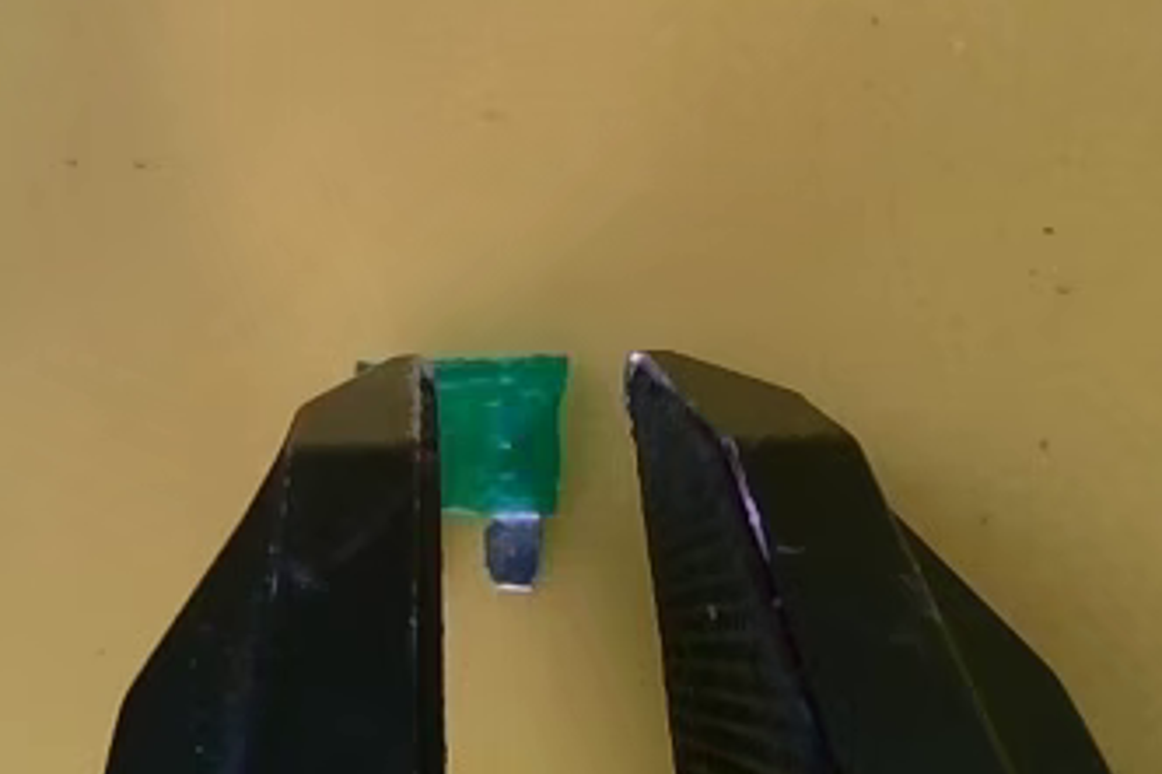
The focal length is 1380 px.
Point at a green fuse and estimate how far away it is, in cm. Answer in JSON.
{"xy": [509, 432], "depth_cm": 10.5}
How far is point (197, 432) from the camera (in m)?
0.130
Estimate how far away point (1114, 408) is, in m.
0.084
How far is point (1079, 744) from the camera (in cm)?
6.7
